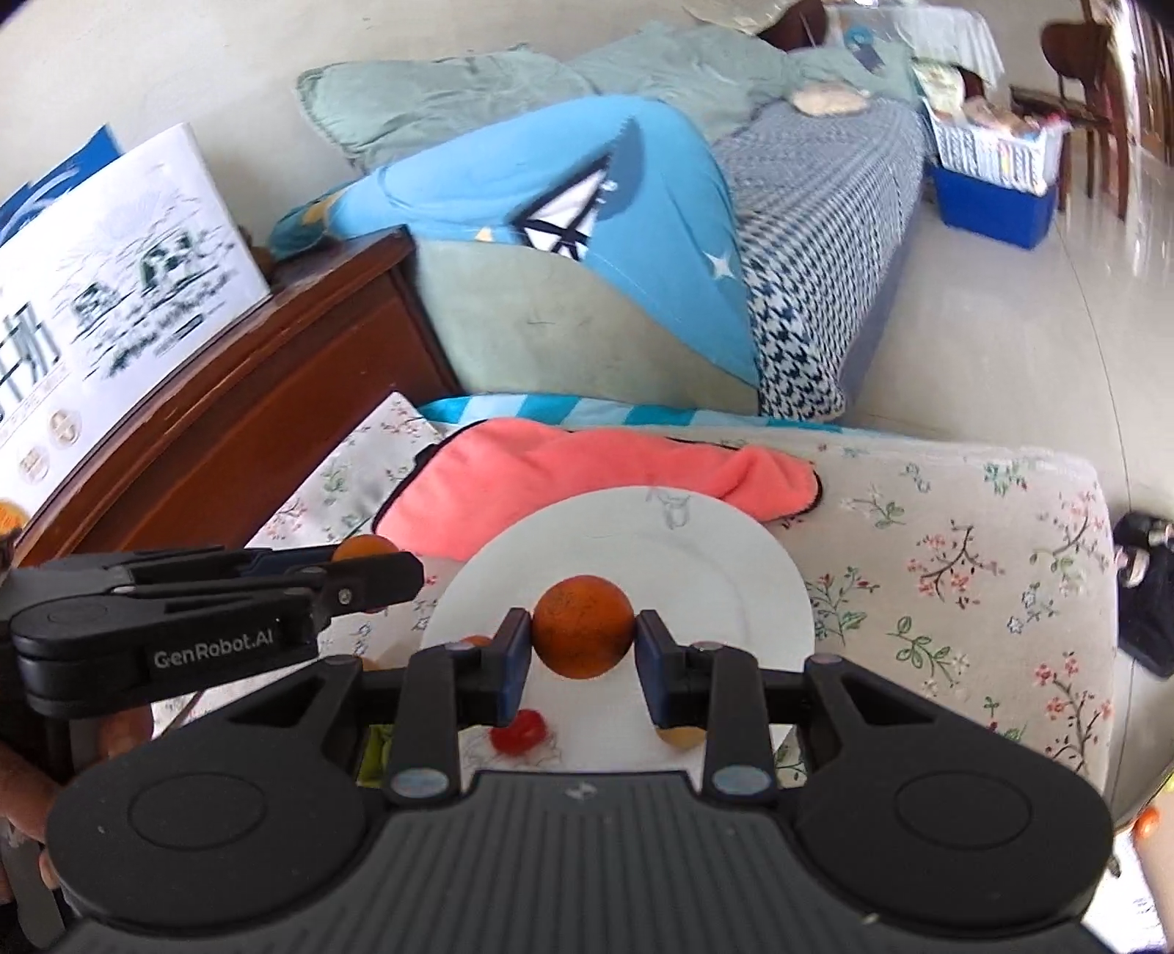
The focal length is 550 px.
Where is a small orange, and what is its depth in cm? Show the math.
Position in the image: (585, 621)
Opposite edges: (583, 575), (583, 679)
Size in the image = 679 − 575 = 104 px
Real size ≈ 2.6 cm
Distance from the camera = focal length × real size ÷ size in the image = 550 × 2.6 ÷ 104 = 13.8 cm
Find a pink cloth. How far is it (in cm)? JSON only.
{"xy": [503, 468], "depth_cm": 37.1}
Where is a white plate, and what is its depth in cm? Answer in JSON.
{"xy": [690, 558], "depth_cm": 29.1}
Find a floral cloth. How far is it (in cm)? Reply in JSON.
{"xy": [955, 568], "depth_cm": 23.9}
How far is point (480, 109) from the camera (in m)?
0.70
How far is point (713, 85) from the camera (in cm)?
100.3
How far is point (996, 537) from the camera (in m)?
0.24
